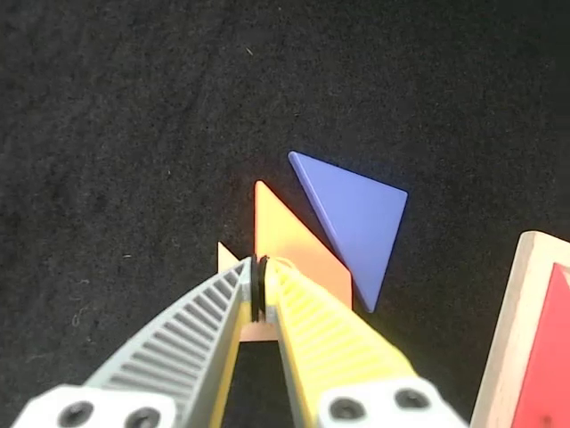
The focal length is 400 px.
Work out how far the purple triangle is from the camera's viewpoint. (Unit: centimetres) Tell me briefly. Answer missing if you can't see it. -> Maybe 15 cm.
